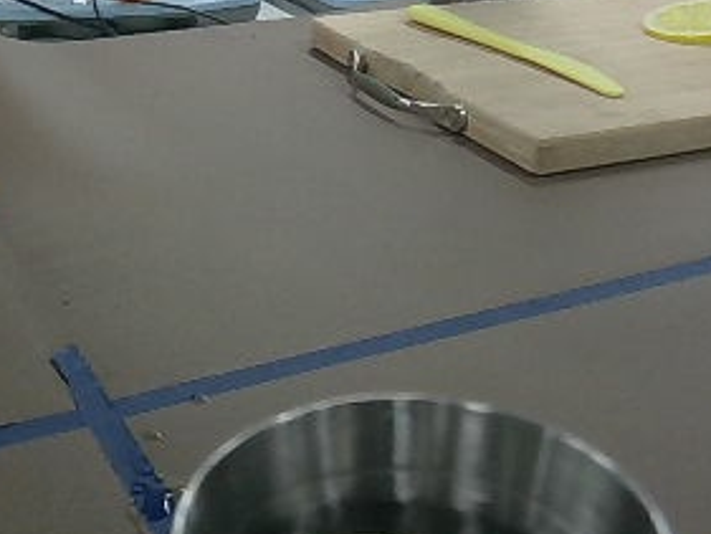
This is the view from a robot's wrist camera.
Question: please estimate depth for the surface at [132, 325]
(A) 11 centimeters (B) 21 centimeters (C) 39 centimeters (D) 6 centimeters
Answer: (C) 39 centimeters

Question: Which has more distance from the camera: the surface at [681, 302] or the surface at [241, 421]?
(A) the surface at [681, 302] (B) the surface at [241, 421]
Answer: (A) the surface at [681, 302]

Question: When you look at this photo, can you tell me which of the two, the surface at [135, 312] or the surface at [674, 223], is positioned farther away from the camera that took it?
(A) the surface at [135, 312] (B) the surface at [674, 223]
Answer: (B) the surface at [674, 223]

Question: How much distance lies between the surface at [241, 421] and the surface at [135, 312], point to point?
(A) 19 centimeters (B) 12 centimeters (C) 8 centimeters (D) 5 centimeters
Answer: (C) 8 centimeters

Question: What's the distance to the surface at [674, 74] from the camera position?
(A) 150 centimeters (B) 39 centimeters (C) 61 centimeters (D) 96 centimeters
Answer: (C) 61 centimeters

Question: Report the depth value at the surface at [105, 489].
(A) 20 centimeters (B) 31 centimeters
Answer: (B) 31 centimeters

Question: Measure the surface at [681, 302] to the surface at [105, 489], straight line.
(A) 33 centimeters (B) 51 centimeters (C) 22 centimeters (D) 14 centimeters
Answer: (C) 22 centimeters

